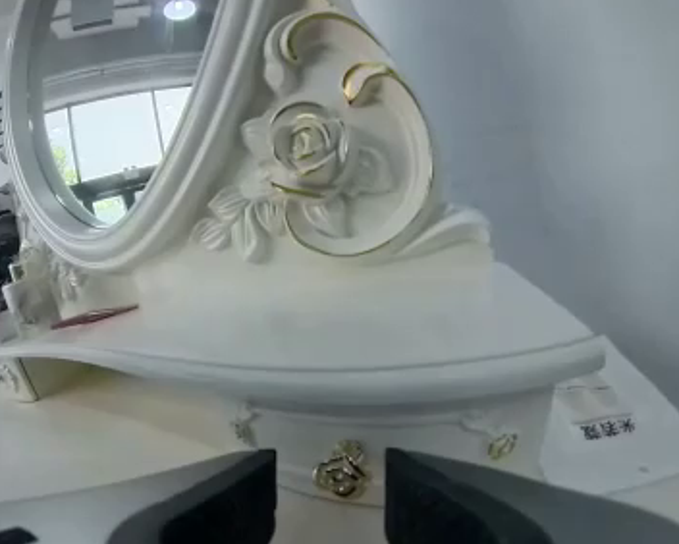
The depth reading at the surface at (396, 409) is 0.097 m.
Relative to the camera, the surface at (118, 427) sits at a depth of 0.209 m.
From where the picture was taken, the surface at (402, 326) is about 0.117 m away.
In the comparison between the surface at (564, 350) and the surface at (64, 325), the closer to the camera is the surface at (564, 350).
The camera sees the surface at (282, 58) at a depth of 0.192 m.
